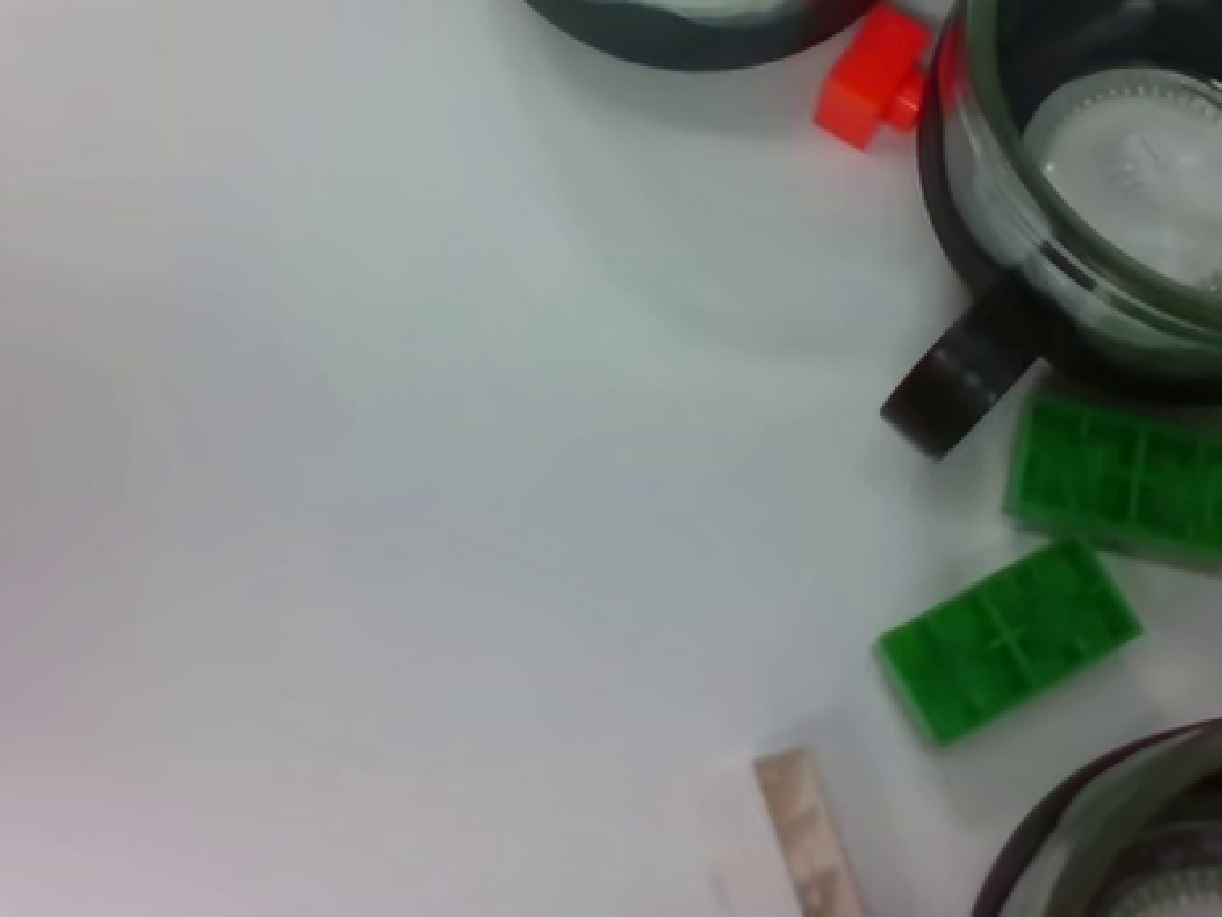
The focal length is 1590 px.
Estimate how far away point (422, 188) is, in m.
0.246
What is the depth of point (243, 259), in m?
0.242
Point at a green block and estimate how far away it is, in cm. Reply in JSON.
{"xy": [1044, 615], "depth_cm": 21.8}
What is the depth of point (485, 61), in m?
0.252
